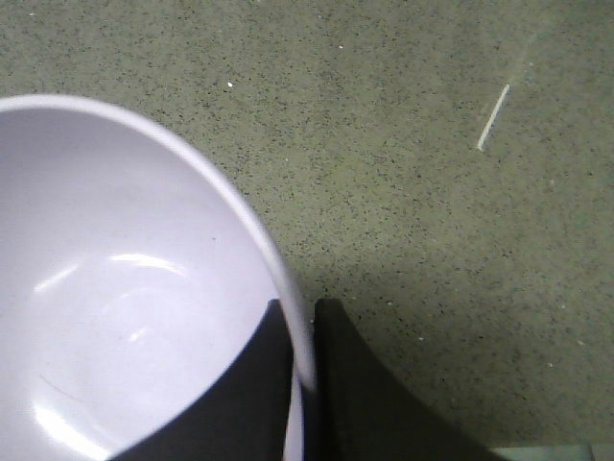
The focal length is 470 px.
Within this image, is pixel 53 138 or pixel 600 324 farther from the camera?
pixel 600 324

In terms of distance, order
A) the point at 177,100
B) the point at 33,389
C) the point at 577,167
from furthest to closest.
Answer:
the point at 177,100 > the point at 577,167 > the point at 33,389

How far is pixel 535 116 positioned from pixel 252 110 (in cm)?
26.1

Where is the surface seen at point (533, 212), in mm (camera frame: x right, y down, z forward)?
(188, -2, 400)

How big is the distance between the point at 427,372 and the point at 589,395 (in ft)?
0.367

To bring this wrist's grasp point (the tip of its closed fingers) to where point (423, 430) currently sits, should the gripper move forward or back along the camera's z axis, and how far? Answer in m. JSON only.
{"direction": "back", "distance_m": 0.054}

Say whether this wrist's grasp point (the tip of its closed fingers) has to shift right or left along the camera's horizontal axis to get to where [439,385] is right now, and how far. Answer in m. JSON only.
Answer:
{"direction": "right", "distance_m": 0.094}

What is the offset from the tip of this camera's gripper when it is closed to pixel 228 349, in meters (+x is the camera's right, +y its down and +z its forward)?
(-0.024, 0.011, 0.028)

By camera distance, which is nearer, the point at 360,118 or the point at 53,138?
the point at 53,138

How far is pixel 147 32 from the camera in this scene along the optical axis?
1.638 feet

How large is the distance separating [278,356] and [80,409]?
0.337 ft

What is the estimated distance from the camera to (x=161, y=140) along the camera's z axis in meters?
0.122

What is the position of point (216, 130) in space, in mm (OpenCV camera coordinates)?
(-84, -79, 439)

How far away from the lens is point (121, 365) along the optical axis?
0.157m

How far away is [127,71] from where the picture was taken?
476 millimetres

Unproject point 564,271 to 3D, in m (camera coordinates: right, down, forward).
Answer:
(0.201, 0.044, 0.377)

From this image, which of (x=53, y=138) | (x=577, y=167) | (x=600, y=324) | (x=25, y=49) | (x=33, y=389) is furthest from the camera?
(x=25, y=49)

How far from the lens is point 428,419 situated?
7.0cm

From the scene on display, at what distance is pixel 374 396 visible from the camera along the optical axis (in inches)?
2.99

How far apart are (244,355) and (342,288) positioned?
29.0 cm

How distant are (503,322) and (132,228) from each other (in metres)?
0.298

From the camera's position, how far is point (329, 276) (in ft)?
1.242

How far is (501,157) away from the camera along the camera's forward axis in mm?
425

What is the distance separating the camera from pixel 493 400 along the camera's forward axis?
337 millimetres

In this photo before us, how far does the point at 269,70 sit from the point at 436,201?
20.7cm

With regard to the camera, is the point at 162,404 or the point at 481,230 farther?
the point at 481,230

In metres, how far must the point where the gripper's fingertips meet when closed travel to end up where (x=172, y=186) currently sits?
0.060
